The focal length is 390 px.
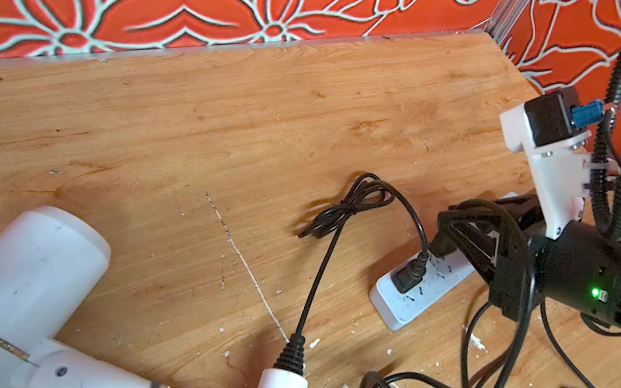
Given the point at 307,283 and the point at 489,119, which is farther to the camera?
the point at 489,119

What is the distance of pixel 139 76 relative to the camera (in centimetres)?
45.1

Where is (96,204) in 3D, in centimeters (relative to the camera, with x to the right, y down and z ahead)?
(-18.2, 0.8, 36.4)

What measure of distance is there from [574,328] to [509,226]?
0.738 ft

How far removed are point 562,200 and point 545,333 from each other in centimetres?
21.2

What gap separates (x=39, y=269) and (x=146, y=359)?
0.094 metres

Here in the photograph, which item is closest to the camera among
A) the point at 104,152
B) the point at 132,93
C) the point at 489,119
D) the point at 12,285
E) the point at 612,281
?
the point at 612,281

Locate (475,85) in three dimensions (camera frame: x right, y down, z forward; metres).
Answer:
(0.266, -0.163, 0.589)

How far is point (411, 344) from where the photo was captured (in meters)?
0.348

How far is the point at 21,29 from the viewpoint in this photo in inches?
16.82

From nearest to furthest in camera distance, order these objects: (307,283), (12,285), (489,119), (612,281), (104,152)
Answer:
1. (612,281)
2. (12,285)
3. (307,283)
4. (104,152)
5. (489,119)

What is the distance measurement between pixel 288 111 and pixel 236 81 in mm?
71

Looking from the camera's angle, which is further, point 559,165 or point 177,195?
point 177,195

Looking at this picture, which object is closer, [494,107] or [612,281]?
[612,281]

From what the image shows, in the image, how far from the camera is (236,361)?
1.033ft

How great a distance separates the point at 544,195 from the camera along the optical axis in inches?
9.40

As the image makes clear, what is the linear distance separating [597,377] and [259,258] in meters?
0.359

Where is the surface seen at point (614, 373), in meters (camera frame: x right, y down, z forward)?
(0.319, 0.176, 0.369)

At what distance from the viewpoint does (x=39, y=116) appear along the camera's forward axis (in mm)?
399

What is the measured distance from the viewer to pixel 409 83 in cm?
55.5

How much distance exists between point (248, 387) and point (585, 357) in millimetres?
342

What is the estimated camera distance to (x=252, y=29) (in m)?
0.530

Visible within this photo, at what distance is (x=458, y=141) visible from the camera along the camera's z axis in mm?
511
